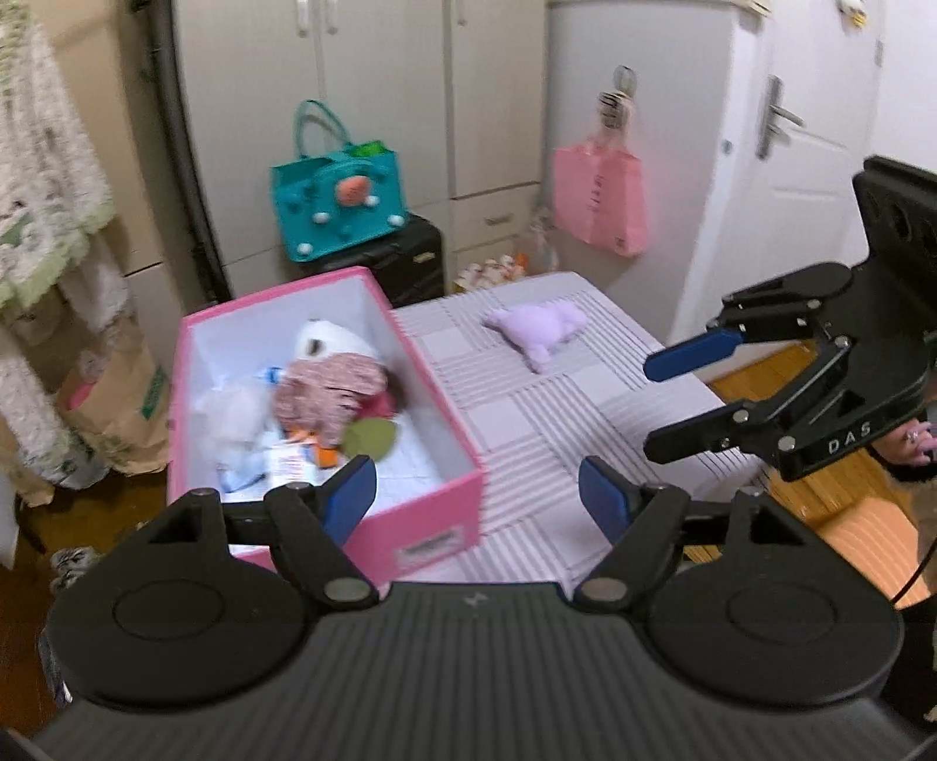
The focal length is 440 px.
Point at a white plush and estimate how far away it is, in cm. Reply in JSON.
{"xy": [328, 343], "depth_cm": 40.6}
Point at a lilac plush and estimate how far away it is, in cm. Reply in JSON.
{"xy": [542, 328], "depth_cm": 48.8}
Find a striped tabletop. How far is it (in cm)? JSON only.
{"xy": [563, 422], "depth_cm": 42.4}
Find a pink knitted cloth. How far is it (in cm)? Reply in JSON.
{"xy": [334, 393], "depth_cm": 34.2}
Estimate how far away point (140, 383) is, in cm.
85.8
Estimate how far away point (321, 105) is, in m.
0.84
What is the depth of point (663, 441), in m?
0.17
